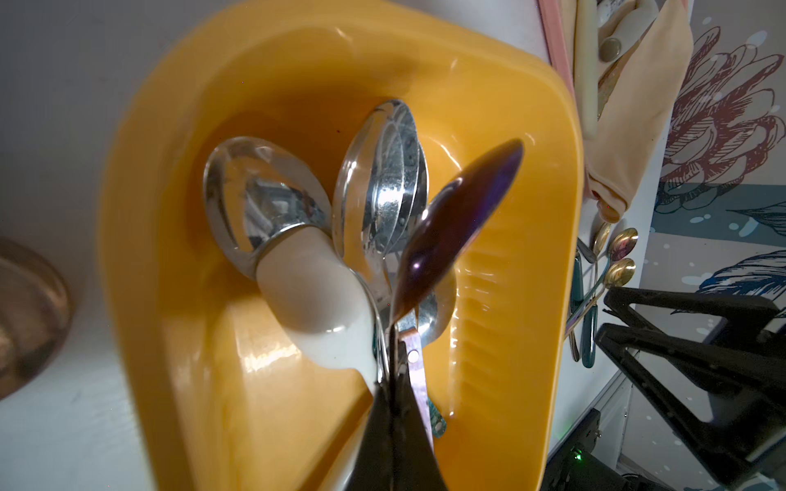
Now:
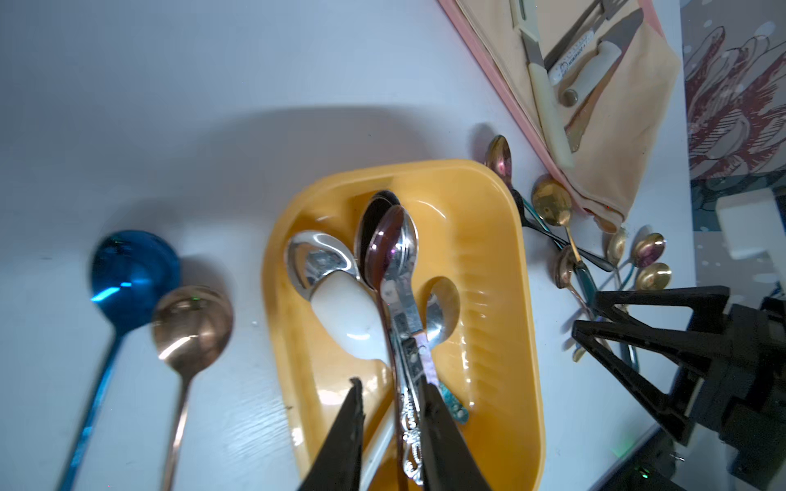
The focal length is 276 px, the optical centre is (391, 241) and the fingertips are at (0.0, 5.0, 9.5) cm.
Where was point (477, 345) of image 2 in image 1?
[470, 342]
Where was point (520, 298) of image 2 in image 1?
[559, 291]
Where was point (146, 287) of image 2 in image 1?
out of view
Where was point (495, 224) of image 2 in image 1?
[545, 189]
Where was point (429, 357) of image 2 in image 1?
[420, 362]
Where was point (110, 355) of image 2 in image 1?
out of view
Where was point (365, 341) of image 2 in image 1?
[340, 344]
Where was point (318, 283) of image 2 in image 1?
[270, 244]
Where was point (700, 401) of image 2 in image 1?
[780, 449]
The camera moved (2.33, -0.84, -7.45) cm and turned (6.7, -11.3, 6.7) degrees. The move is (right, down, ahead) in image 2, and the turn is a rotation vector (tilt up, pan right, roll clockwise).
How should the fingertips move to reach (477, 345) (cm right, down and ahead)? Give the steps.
In image 1: (470, 342)
Lens distortion: small
Without the rotation = (470, 342) rotated by (-6.7, 11.3, -6.7) degrees = (555, 376)
Parallax in x = 555 - 477 = 78 px
Pixels from centre = 555 - 391 = 164 px
Depth = (focal length * move right - pixels from centre * move ahead) / parallax = (276 * 2.33 - 164 * (-7.45)) / 78 = (643.08 - (-1221.8)) / 78 = 1864.88 / 78 = 23.9 cm
Right of the camera: about 7.4 cm
Down from the camera: about 8.5 cm
From the fingertips = (right, down, depth) - fingertips = (7.4, 8.5, 23.9) - (0.0, 5.0, 9.5) = (7.4, 3.5, 14.4) cm
Between the fingers? no
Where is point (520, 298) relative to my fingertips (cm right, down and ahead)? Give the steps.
In image 1: (559, 291)
Lens distortion: small
Without the rotation = (559, 291) rotated by (-6.7, 11.3, -6.7) degrees = (659, 309)
Parallax in x = 659 - 520 = 139 px
Pixels from centre = 659 - 391 = 268 px
Depth = (focal length * move right - pixels from centre * move ahead) / parallax = (276 * 2.33 - 268 * (-7.45)) / 139 = (643.08 - (-1996.6)) / 139 = 2639.68 / 139 = 19.0 cm
Right of the camera: about 8.9 cm
Down from the camera: about 3.7 cm
From the fingertips = (right, down, depth) - fingertips = (8.9, 3.7, 19.0) - (0.0, 5.0, 9.5) = (8.9, -1.3, 9.5) cm
Between the fingers? no
